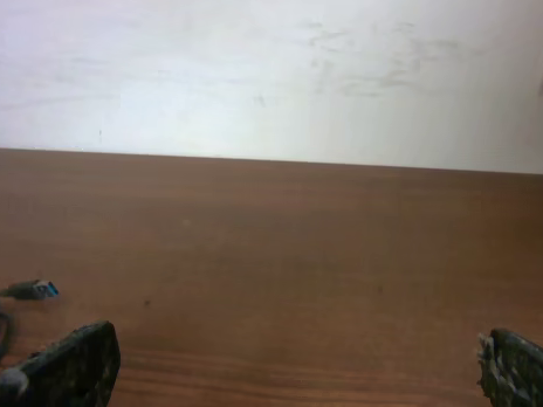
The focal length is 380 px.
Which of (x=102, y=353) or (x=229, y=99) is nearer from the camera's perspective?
(x=102, y=353)

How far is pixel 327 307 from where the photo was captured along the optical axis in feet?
1.109

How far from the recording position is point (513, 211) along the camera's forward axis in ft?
1.578

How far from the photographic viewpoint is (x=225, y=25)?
540 millimetres

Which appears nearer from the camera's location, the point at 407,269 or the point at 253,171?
the point at 407,269

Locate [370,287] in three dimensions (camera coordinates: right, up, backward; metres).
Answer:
(0.096, -0.081, -0.358)

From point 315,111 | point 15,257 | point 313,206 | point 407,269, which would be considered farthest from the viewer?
point 315,111

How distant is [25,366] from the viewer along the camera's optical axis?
2.82 inches

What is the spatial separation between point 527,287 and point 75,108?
0.667m

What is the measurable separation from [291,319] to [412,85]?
401 mm

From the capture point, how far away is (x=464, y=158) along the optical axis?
0.591 m

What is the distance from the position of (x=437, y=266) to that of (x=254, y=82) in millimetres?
369

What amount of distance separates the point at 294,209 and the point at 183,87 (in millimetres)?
267

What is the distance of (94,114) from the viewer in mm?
629

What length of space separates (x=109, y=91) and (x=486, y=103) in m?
0.576

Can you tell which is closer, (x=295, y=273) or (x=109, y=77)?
(x=295, y=273)

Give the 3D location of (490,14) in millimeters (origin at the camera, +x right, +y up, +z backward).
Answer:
(298, 257, -489)

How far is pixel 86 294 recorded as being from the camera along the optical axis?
360 millimetres

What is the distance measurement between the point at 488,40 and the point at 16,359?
0.636m

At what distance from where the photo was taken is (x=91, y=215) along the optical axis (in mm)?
481

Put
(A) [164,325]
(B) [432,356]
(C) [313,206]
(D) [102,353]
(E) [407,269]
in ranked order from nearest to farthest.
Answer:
(D) [102,353] → (B) [432,356] → (A) [164,325] → (E) [407,269] → (C) [313,206]

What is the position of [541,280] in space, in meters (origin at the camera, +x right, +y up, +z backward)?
(0.275, -0.078, -0.361)

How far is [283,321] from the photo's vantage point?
32.4 cm
